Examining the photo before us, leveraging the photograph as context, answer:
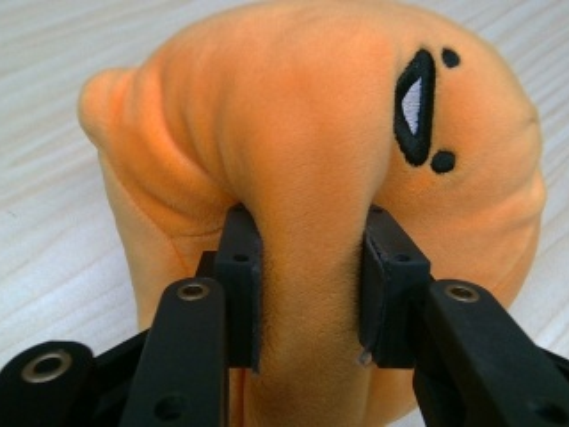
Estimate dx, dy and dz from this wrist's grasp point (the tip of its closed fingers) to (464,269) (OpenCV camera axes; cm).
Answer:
(5.1, 1.0, 0.9)

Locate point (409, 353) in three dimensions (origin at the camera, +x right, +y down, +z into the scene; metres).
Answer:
(0.025, 0.028, 0.078)

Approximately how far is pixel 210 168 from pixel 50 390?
60 mm

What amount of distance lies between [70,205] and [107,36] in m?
0.12

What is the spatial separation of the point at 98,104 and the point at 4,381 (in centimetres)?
9.0

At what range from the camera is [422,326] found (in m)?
0.07

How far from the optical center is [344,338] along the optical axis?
90 mm

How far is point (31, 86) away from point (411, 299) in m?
0.23

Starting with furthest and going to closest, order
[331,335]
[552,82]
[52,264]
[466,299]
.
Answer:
1. [552,82]
2. [52,264]
3. [331,335]
4. [466,299]

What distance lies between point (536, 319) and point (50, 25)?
0.30 m

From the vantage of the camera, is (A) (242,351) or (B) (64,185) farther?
(B) (64,185)

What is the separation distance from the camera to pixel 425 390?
70mm

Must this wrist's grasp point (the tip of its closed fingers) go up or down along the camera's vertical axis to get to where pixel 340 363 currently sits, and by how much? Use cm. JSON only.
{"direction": "down", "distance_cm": 2.7}

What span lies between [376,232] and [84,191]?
0.489 ft

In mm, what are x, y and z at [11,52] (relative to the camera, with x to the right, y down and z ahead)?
(-161, -95, 221)

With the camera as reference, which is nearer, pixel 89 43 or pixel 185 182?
pixel 185 182

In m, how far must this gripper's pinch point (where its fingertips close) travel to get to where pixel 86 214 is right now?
0.12

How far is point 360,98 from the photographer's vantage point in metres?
0.08

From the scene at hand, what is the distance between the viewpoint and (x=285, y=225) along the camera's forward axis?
0.283ft

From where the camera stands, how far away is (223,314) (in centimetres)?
6.4

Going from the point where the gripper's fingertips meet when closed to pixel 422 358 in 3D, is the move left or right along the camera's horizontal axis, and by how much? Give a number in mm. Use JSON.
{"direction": "right", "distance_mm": 20}

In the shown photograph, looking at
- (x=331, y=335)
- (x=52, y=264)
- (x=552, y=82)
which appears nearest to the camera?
(x=331, y=335)

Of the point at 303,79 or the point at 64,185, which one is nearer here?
the point at 303,79

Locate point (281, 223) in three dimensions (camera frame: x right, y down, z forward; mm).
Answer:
(-1, 2, 86)

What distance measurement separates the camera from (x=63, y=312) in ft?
0.51

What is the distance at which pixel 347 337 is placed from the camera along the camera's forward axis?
90 mm

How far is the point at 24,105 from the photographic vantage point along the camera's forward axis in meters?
0.20
